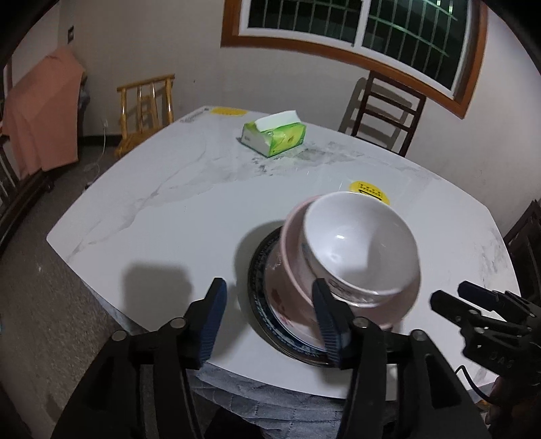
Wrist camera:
How far away does the spot at pixel (281, 328) sit from the point where this was shot? Answer: 19.6 cm
Is the spot at pixel (111, 102) in front of the spot at pixel (157, 71), as seen from the camera? Answer: no
Now find how far the spot at pixel (111, 102) is from the spot at pixel (431, 334). Answer: 237.2 cm
Is the spot at pixel (431, 334) farther from the camera than the spot at pixel (323, 304)? Answer: yes
In terms of distance to the camera, which is greater: the spot at pixel (417, 269) or the spot at pixel (190, 124)? Answer: the spot at pixel (190, 124)
